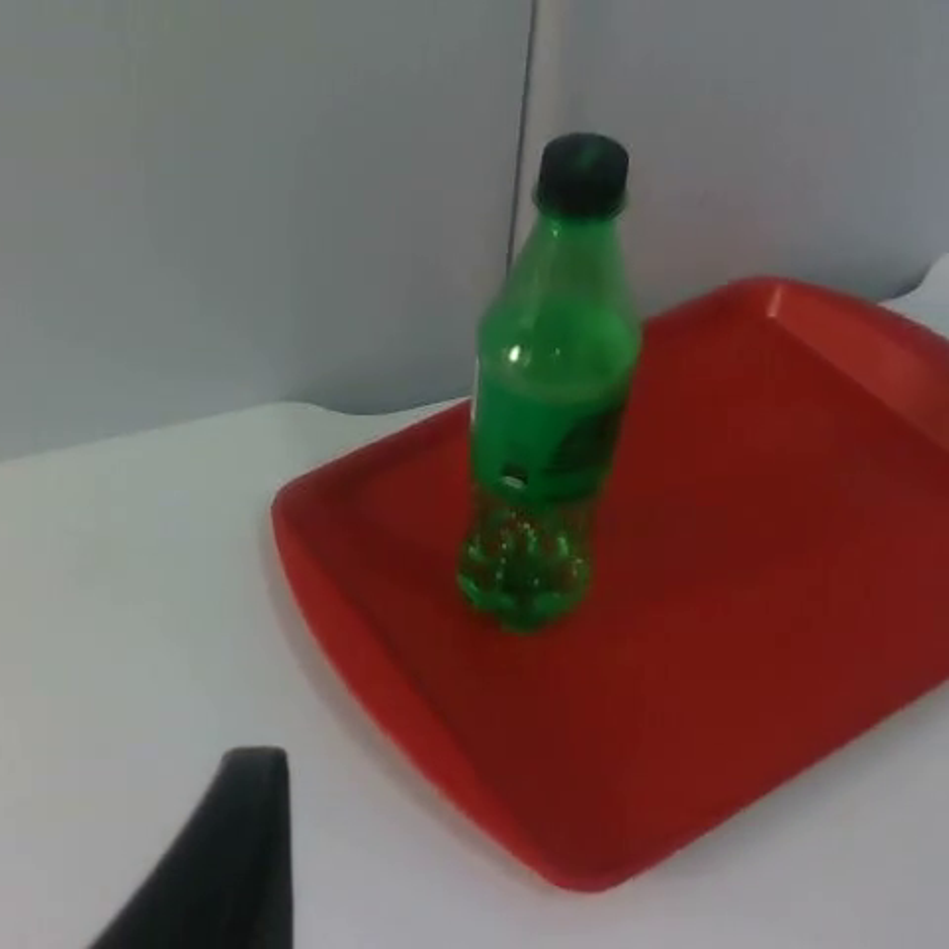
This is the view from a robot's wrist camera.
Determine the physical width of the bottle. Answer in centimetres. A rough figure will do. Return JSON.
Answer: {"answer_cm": 6}
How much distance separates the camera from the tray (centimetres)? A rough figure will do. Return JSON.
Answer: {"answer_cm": 57}
